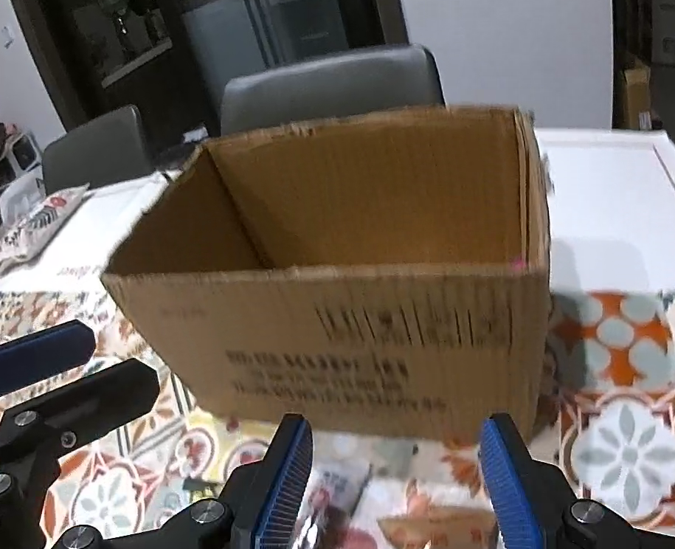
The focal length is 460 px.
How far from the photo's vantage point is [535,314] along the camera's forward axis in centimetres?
16.3

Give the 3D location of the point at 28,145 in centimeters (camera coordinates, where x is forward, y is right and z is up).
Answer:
(182.1, -155.7, 65.2)

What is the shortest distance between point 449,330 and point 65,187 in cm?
105.3

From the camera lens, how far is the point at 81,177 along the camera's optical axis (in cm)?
91.6

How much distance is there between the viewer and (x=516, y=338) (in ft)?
0.569

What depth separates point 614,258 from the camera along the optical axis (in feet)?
1.096

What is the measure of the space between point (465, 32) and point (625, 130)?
23.01 inches

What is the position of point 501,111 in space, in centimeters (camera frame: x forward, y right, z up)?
(24.7, 9.5, 9.9)

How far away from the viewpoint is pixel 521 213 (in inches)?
11.27

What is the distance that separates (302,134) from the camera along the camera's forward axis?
0.988ft

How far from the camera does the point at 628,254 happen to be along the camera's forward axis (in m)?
0.333

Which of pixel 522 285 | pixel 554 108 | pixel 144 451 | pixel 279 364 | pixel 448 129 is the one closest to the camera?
pixel 522 285

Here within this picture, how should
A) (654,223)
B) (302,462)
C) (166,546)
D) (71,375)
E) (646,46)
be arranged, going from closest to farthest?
(166,546)
(302,462)
(654,223)
(71,375)
(646,46)

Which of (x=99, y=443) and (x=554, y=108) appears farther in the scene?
(x=554, y=108)

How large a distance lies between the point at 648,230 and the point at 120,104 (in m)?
2.327

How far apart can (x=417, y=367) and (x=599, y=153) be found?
415mm

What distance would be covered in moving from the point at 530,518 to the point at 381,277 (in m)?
0.109

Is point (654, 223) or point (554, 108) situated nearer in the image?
point (654, 223)

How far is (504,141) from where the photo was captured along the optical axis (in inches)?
10.23

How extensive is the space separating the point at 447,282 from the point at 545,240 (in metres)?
0.041

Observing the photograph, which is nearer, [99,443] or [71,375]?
[99,443]

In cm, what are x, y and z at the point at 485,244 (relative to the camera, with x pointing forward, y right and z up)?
(32.0, 10.7, 2.3)

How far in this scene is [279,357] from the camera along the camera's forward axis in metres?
0.233
